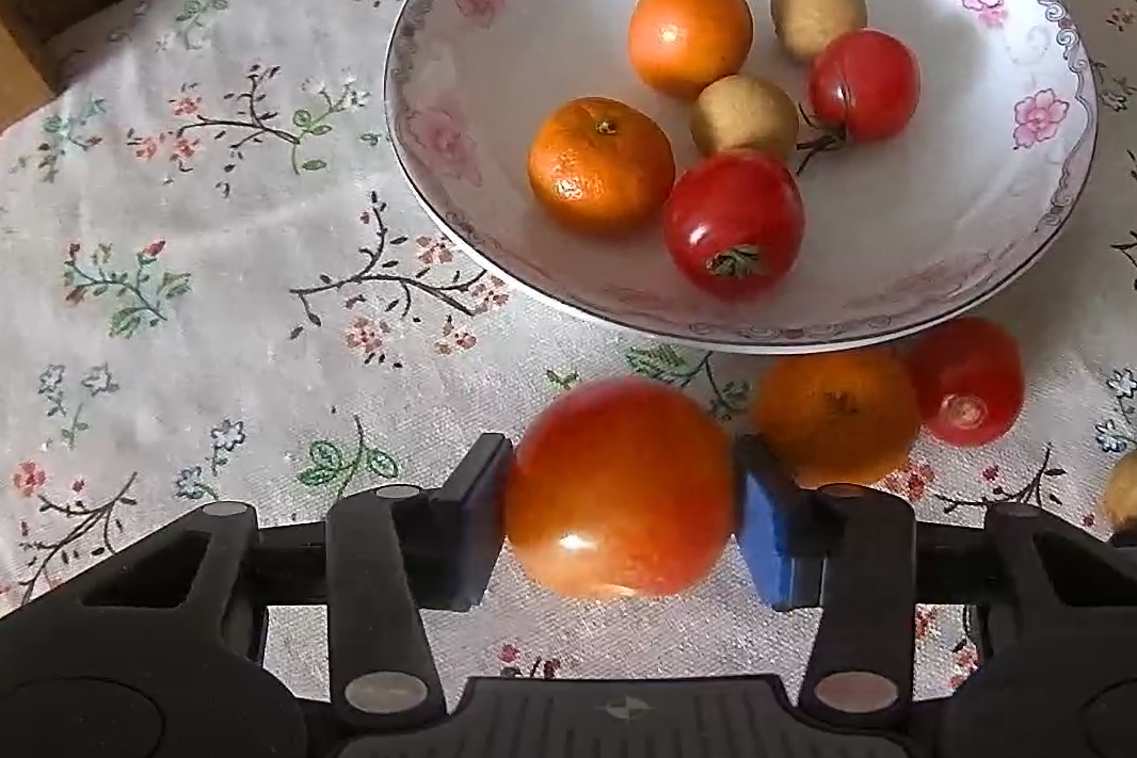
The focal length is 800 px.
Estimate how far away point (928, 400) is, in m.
0.154
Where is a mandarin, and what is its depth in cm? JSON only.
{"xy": [690, 27], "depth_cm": 18.8}
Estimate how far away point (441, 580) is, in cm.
9.8
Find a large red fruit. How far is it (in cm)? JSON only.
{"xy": [619, 498], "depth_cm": 12.7}
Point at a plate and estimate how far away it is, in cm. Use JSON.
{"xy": [512, 22], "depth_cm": 22.0}
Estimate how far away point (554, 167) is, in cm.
17.1
